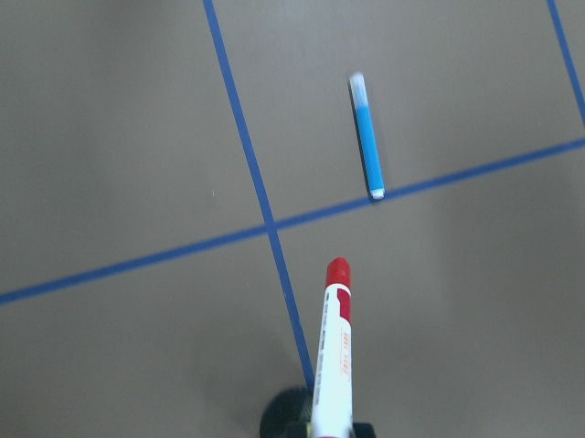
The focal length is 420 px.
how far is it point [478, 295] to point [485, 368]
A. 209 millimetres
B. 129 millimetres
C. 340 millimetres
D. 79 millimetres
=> D
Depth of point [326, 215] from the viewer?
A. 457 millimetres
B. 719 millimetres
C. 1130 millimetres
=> A
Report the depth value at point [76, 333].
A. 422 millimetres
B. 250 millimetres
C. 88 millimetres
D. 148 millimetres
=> A
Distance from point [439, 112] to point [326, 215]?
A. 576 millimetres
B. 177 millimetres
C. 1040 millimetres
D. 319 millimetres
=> B
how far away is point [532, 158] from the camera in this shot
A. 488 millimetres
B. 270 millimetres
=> A
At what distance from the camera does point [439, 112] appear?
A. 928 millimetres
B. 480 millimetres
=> B
